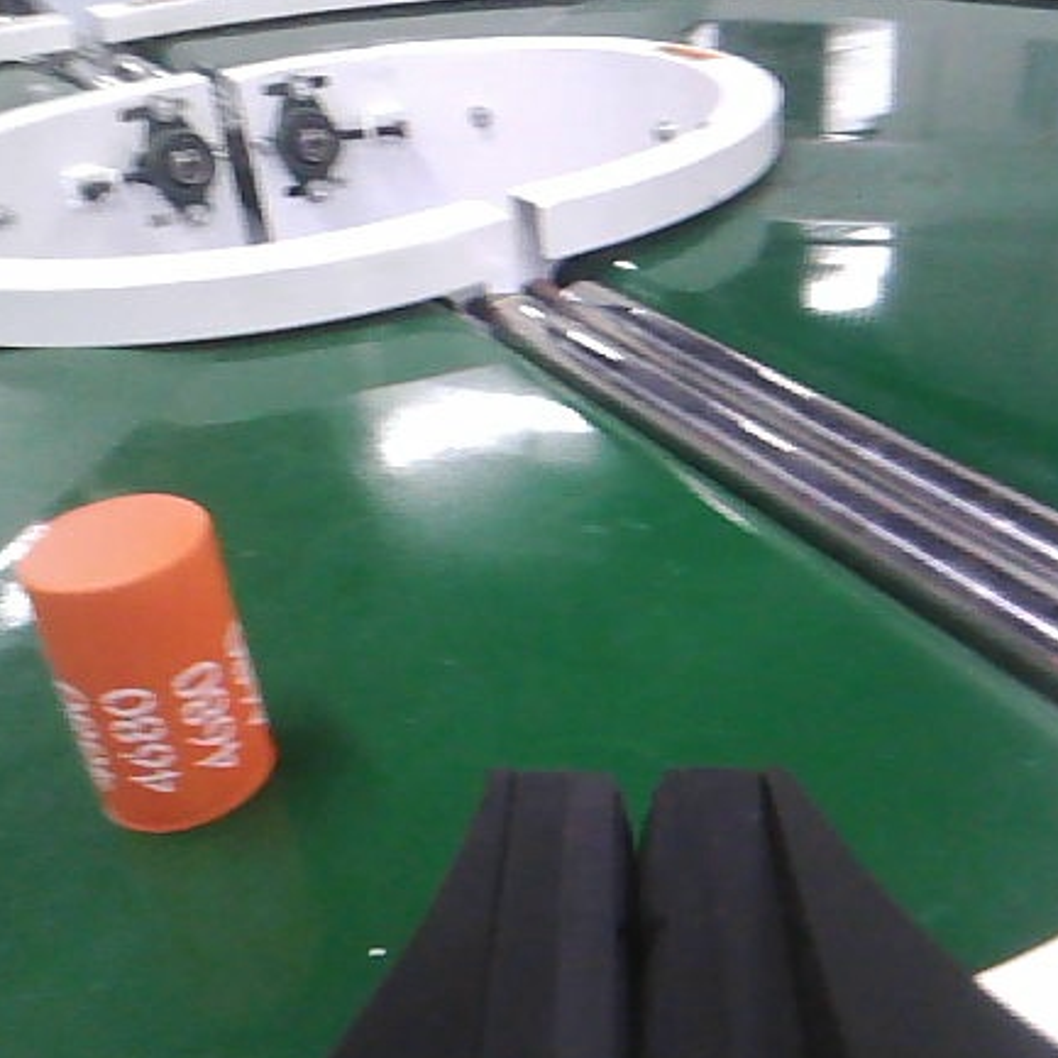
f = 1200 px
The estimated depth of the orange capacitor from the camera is 29.3 centimeters.
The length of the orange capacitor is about 8.9 centimeters.
